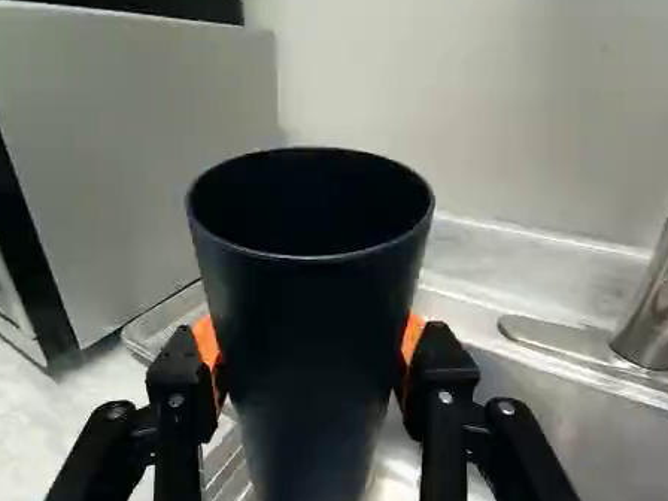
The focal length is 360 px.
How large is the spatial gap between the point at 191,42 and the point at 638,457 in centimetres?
61.7

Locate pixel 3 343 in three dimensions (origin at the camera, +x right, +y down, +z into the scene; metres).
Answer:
(-0.375, 0.106, 0.375)

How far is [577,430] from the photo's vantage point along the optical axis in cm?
39.2

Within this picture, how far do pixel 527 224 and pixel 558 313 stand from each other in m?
0.120

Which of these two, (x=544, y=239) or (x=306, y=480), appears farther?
(x=544, y=239)

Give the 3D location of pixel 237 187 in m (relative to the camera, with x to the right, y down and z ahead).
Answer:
(-0.041, -0.026, 0.147)

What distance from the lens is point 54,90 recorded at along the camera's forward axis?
257 mm

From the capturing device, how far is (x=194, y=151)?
0.400m

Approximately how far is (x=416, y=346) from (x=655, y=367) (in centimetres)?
37.7

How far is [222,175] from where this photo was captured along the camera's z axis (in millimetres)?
138

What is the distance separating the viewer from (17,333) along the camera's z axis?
1.064ft

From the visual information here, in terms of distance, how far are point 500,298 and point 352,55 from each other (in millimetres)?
393

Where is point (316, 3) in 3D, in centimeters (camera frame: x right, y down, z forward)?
(-2.5, -34.8, 49.7)

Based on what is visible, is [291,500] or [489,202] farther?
[489,202]

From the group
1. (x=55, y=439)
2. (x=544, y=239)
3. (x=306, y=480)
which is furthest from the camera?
(x=544, y=239)

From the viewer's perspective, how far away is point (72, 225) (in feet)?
0.968

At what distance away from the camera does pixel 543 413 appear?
0.404 meters

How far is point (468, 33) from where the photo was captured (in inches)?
17.17

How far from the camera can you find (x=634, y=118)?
0.404 m

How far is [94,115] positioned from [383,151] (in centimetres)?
37.5

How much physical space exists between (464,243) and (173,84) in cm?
41.5

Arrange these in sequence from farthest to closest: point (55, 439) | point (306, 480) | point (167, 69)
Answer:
point (167, 69), point (55, 439), point (306, 480)

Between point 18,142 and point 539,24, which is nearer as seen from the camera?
point 18,142
